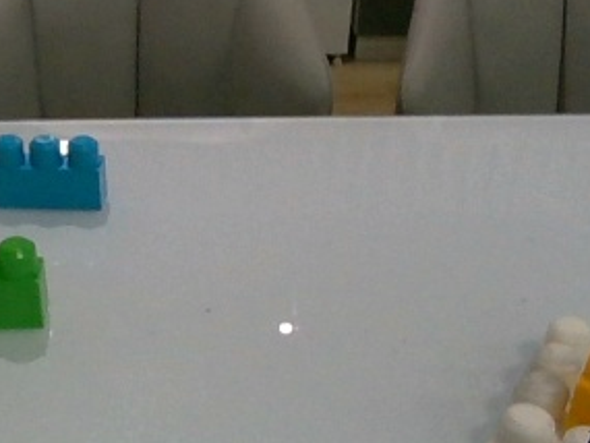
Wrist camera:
Tell me the distance between pixel (32, 270) and pixel (259, 123).
A) 0.77 m B) 0.44 m
Answer: B)
Tell me the distance between pixel (537, 106) and pixel (94, 412).
A) 0.54 m B) 0.24 m C) 0.80 m D) 0.36 m
Answer: C)
Tell me the distance between pixel (32, 174) and pixel (266, 396).
A) 0.08 m B) 0.19 m C) 0.30 m D) 0.12 m
Answer: C)
